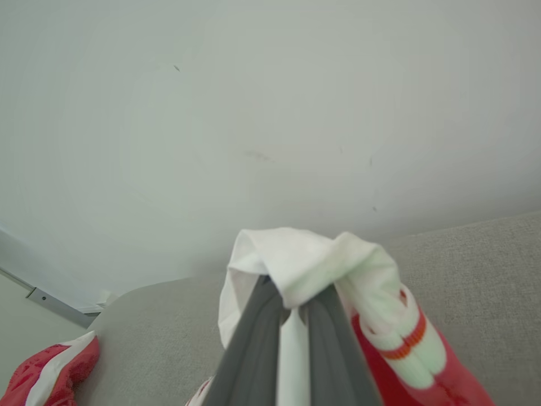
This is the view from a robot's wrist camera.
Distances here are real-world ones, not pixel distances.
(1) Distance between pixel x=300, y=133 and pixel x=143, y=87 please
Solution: 22.6cm
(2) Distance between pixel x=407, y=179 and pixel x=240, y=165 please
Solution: 25.1cm
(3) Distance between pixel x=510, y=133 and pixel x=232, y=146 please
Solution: 36.1cm
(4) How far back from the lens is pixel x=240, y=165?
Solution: 44.7cm
